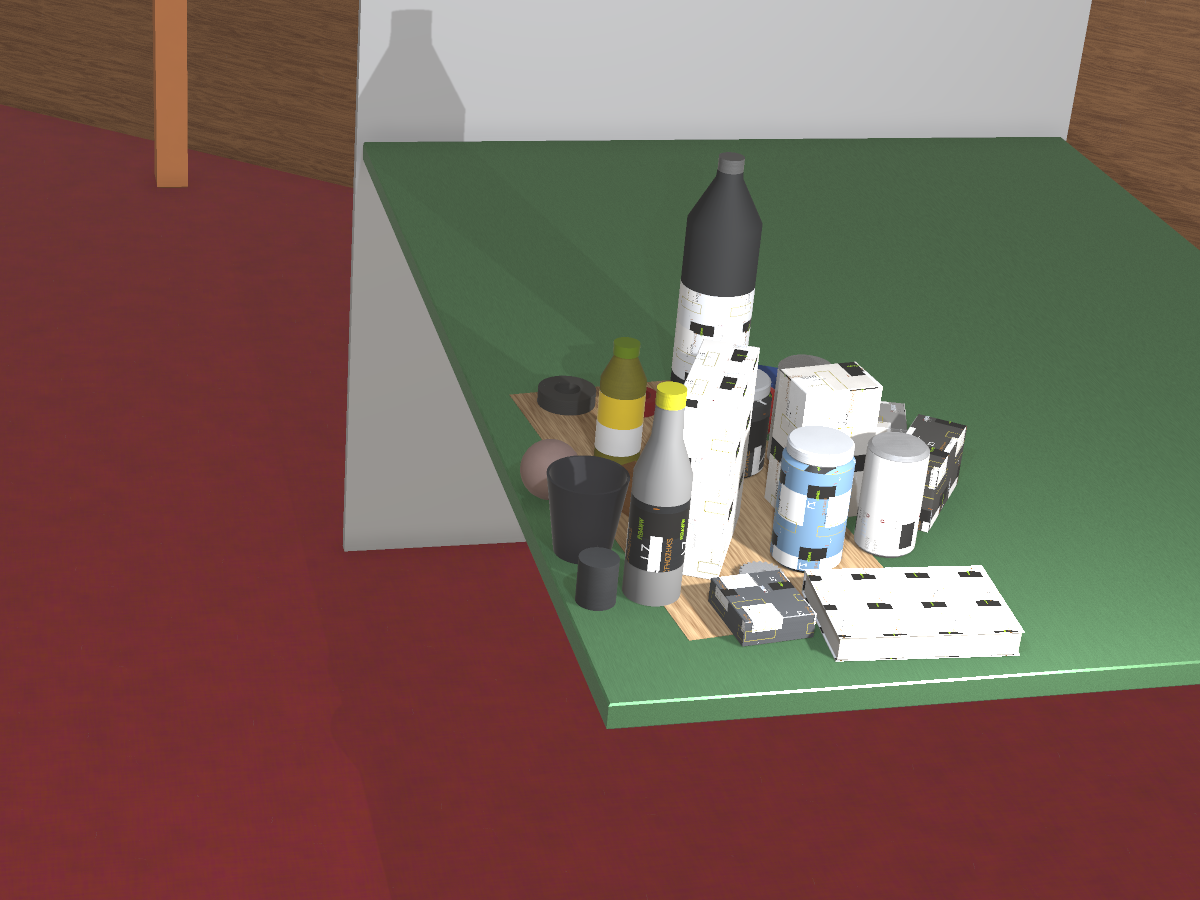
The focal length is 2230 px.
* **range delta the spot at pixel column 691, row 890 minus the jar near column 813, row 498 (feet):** 2.3
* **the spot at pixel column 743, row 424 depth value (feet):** 7.6
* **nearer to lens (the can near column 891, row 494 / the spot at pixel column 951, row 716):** can near column 891, row 494
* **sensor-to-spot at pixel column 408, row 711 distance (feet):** 10.9
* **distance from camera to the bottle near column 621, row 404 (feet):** 8.1
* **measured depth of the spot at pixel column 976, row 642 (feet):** 7.3
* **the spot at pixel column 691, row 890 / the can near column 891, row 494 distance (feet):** 2.9
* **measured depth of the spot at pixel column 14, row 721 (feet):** 10.6
